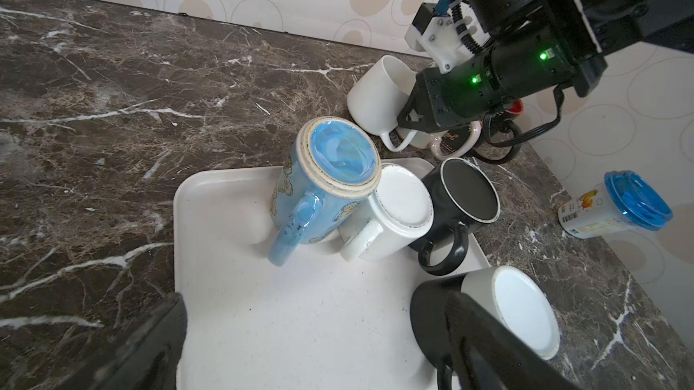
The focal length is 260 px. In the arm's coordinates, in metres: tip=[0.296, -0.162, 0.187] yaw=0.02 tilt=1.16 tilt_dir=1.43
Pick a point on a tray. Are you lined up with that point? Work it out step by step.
Tray: at (306, 326)
Where the gripper would land if it went straight down: (247, 352)
Offset right in the picture ≈ 0.052 m
Offset up in the picture ≈ 0.019 m
Picture right, in the arm's axes = (cos(yaw), sin(yaw)) = (cos(0.02), sin(0.02)) = (1.000, 0.020)
Picture up, in the arm's axes = (-sin(yaw), cos(yaw)) = (-0.020, 1.000)
Move = offset right × picture right + offset up × picture up = 0.052 × (1.000, 0.020) + 0.019 × (-0.020, 1.000) = (0.052, 0.020) m
New position = tip + move = (0.296, -0.162) + (0.052, 0.020) = (0.348, -0.142) m
Length of the move = √(0.052² + 0.020²) = 0.056 m
Lined up (within 0.02 m)? 0.056 ≥ 0.02, so no
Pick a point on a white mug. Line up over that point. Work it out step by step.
White mug: at (394, 216)
Where the gripper would land if it went straight down: (247, 352)
Offset right in the picture ≈ 0.116 m
Offset up in the picture ≈ 0.099 m
Picture right, in the arm's axes = (cos(yaw), sin(yaw)) = (cos(0.02), sin(0.02)) = (1.000, 0.020)
Picture up, in the arm's axes = (-sin(yaw), cos(yaw)) = (-0.020, 1.000)
Move = offset right × picture right + offset up × picture up = 0.116 × (1.000, 0.020) + 0.099 × (-0.020, 1.000) = (0.114, 0.101) m
New position = tip + move = (0.296, -0.162) + (0.114, 0.101) = (0.410, -0.061) m
Length of the move = √(0.114² + 0.101²) = 0.152 m
Lined up before the move (within 0.02 m)? 0.152 ≥ 0.02, so no
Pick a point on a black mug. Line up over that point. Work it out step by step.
Black mug: at (461, 190)
Where the gripper would land if it went straight down: (247, 352)
Offset right in the picture ≈ 0.201 m
Offset up in the picture ≈ 0.134 m
Picture right, in the arm's axes = (cos(yaw), sin(yaw)) = (cos(0.02), sin(0.02)) = (1.000, 0.020)
Picture up, in the arm's axes = (-sin(yaw), cos(yaw)) = (-0.020, 1.000)
Move = offset right × picture right + offset up × picture up = 0.201 × (1.000, 0.020) + 0.134 × (-0.020, 1.000) = (0.198, 0.138) m
New position = tip + move = (0.296, -0.162) + (0.198, 0.138) = (0.494, -0.024) m
Length of the move = √(0.198² + 0.138²) = 0.241 m
Lined up before the move (within 0.02 m)? 0.241 ≥ 0.02, so no
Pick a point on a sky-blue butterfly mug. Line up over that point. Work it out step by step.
Sky-blue butterfly mug: at (329, 175)
Where the gripper would land if it went straight down: (247, 352)
Offset right in the picture ≈ 0.034 m
Offset up in the picture ≈ 0.102 m
Picture right, in the arm's axes = (cos(yaw), sin(yaw)) = (cos(0.02), sin(0.02)) = (1.000, 0.020)
Picture up, in the arm's axes = (-sin(yaw), cos(yaw)) = (-0.020, 1.000)
Move = offset right × picture right + offset up × picture up = 0.034 × (1.000, 0.020) + 0.102 × (-0.020, 1.000) = (0.032, 0.103) m
New position = tip + move = (0.296, -0.162) + (0.032, 0.103) = (0.328, -0.059) m
Length of the move = √(0.032² + 0.103²) = 0.108 m
Lined up before the move (within 0.02 m)? 0.108 ≥ 0.02, so no
